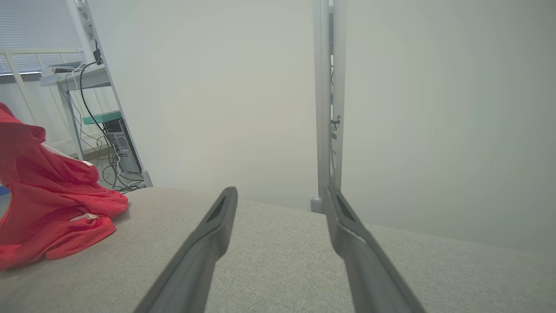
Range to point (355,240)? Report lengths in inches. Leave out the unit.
3.0
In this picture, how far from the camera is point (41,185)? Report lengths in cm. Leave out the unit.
34.8
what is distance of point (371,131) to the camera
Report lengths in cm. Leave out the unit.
55.3
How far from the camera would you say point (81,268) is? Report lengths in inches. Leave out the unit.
12.6
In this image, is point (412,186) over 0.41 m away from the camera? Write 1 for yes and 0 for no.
1
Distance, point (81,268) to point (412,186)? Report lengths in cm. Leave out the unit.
70.9
